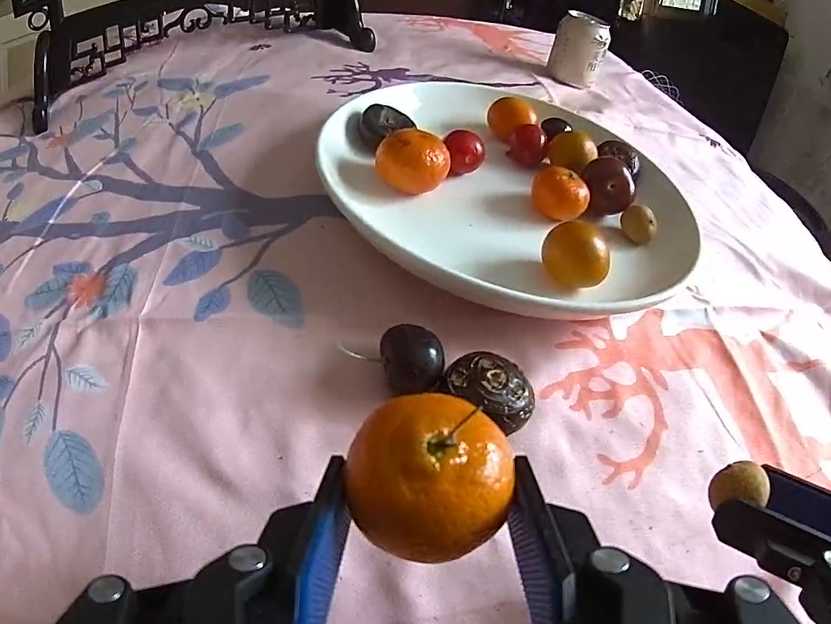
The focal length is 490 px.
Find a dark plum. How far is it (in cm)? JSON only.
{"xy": [411, 356], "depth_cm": 19.7}
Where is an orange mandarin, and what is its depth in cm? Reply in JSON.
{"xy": [430, 478], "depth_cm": 9.5}
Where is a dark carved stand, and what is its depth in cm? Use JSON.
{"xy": [189, 12], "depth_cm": 39.5}
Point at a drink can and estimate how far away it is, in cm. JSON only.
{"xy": [580, 47], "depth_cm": 47.0}
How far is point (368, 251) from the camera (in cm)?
26.2
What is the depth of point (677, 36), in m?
1.041
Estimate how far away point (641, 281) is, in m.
0.270
